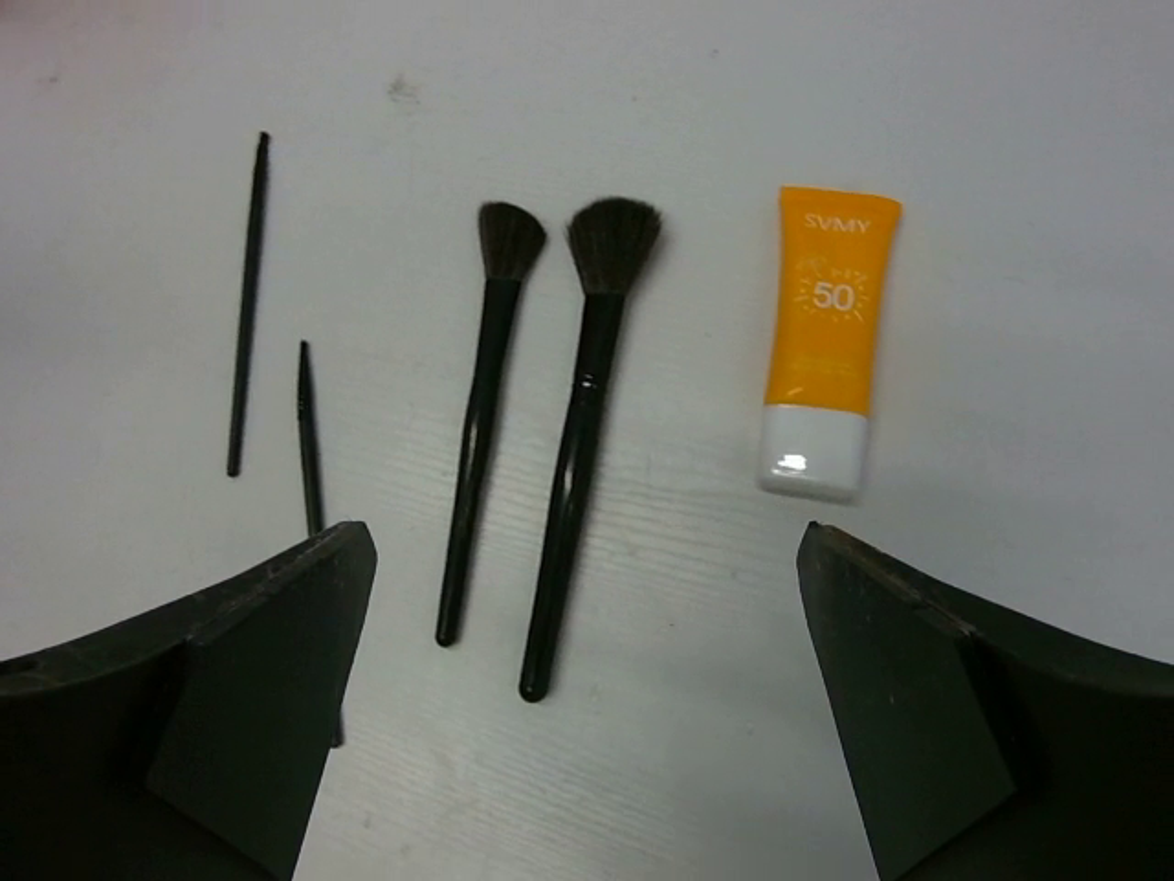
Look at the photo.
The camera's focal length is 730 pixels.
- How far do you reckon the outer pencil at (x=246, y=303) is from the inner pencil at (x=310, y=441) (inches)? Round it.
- 3 in
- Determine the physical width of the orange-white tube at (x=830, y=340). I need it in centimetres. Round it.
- 3 cm
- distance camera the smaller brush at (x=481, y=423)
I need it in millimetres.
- 274 mm
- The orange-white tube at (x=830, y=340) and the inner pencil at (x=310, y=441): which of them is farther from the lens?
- the inner pencil
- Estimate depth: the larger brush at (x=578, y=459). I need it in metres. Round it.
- 0.26 m
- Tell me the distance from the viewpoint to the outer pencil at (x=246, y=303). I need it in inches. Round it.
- 12 in
